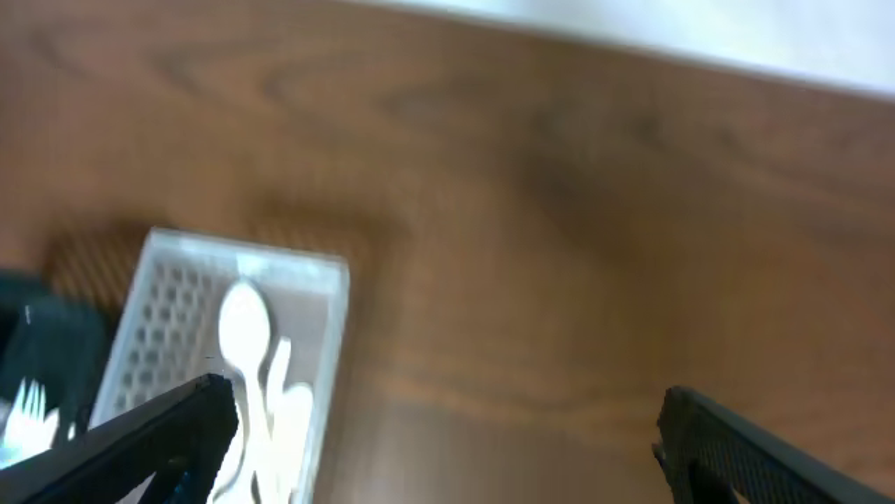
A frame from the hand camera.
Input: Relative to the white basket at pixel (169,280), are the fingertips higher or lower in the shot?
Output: Lower
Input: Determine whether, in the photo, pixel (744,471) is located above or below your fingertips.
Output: Below
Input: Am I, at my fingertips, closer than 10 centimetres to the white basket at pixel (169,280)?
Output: No
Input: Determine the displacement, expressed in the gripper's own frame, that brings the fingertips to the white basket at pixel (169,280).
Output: Left: 17.9 centimetres; down: 6.9 centimetres; forward: 18.5 centimetres
